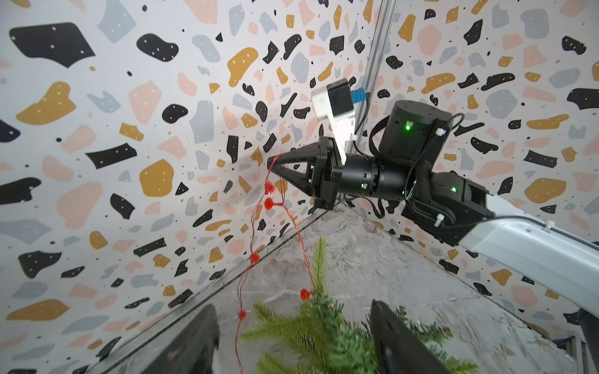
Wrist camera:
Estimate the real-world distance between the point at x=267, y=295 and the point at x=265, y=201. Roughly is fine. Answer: ~9 inches
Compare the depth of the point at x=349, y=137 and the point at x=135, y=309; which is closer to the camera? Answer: The point at x=349, y=137
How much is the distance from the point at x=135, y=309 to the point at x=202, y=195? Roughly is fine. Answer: ~11 inches
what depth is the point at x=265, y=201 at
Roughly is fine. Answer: ~23 inches
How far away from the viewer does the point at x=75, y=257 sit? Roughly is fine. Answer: ~13 inches
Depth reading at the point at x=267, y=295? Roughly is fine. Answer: ~22 inches
